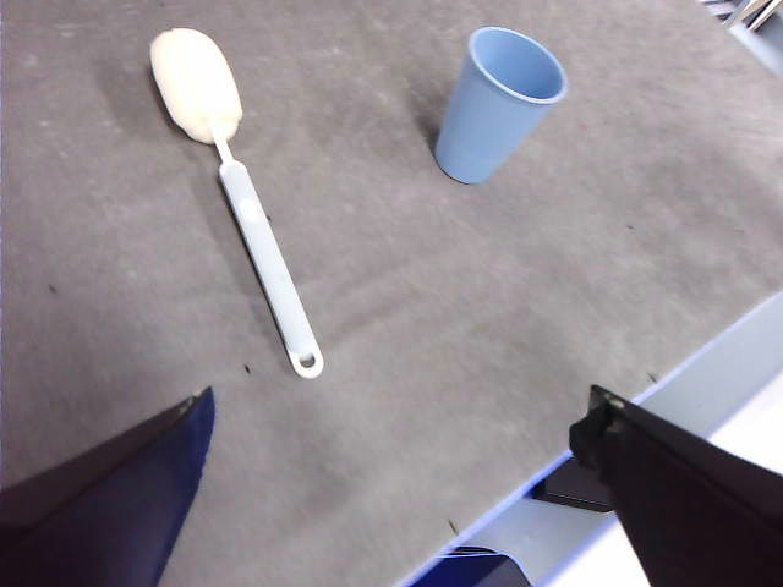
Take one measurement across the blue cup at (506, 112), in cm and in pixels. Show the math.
True size ≈ 7.2 cm
Edge pixels: (451, 94), (537, 122)
Size in pixels = √((537 − 451)² + (122 − 94)²) = 90 px
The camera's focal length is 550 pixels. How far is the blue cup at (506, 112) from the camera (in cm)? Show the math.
Depth = focal length × true size ÷ size in pixels = 550 × 7.2 ÷ 90 = 44.0 cm
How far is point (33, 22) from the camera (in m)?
0.434
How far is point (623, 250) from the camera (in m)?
0.520
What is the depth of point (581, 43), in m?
0.692
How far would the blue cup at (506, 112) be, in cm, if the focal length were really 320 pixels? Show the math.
Depth = focal length × true size ÷ size in pixels = 320 × 7.2 ÷ 90 = 25.6 cm
